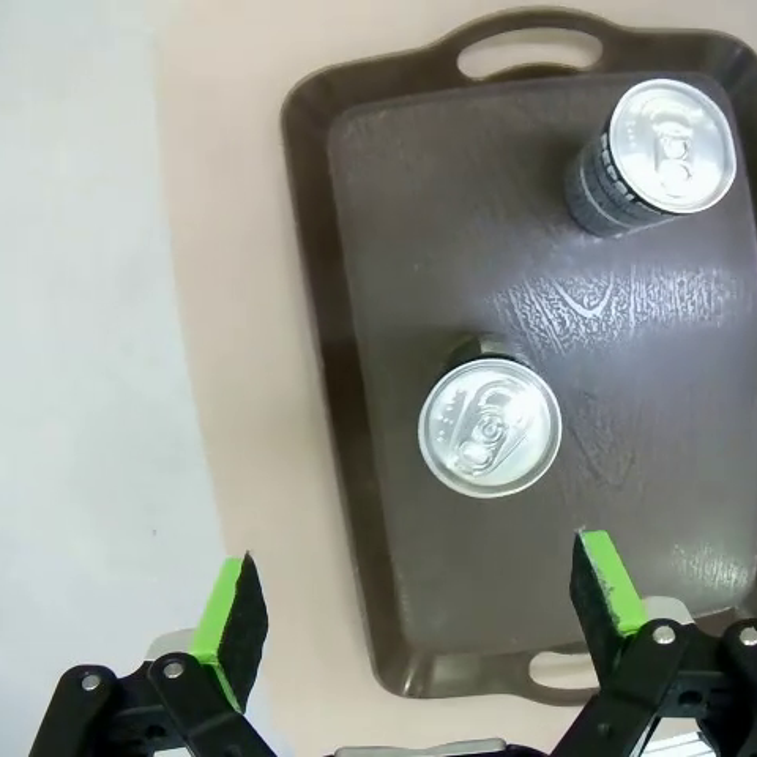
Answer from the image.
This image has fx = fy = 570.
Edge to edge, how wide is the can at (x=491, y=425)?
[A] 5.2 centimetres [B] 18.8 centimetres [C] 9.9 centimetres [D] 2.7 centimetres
[A] 5.2 centimetres

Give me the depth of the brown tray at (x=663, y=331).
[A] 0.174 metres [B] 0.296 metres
[B] 0.296 metres

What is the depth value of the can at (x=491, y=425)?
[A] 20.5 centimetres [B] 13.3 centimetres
[A] 20.5 centimetres

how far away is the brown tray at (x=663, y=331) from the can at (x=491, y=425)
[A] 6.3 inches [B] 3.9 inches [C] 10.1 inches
[A] 6.3 inches

